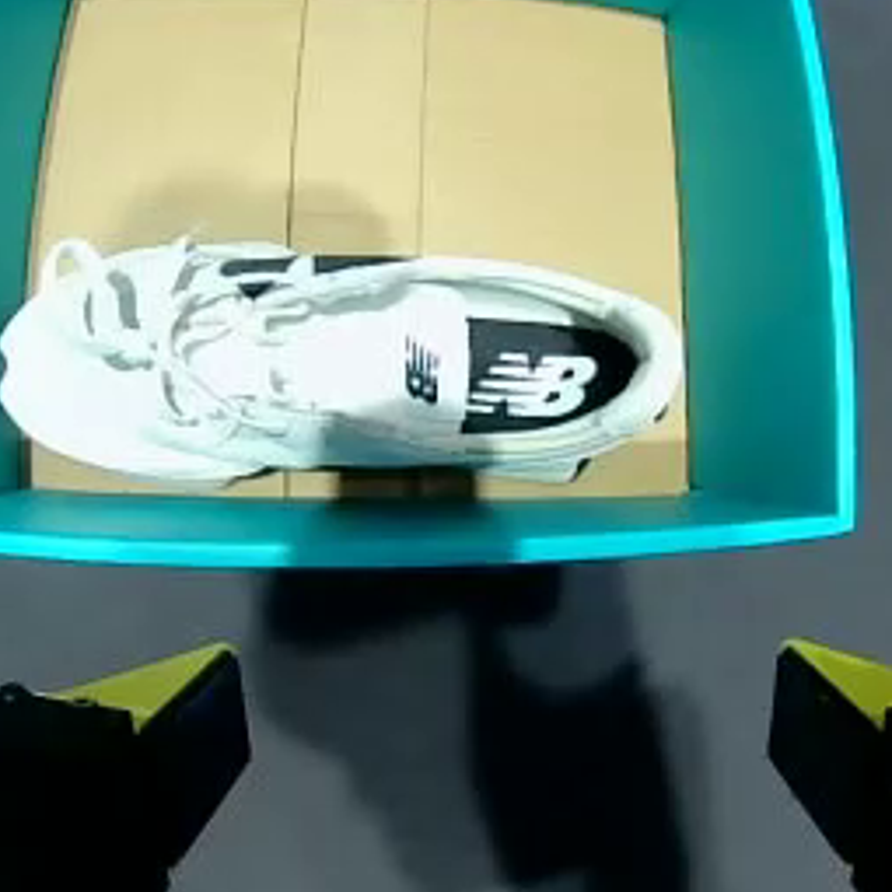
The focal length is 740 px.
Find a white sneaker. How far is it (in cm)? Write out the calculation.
Pixel: (208, 365)
Endpoints: (335, 466), (344, 259)
Size in the image = √((344 − 335)² + (466 − 259)²) = 207 px
Actual size ≈ 7.7 cm
Distance = focal length × actual size ÷ size in the image = 740 × 7.7 ÷ 207 = 27.5 cm
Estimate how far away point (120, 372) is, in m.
0.27
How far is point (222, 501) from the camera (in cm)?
32.1
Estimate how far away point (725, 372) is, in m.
0.36
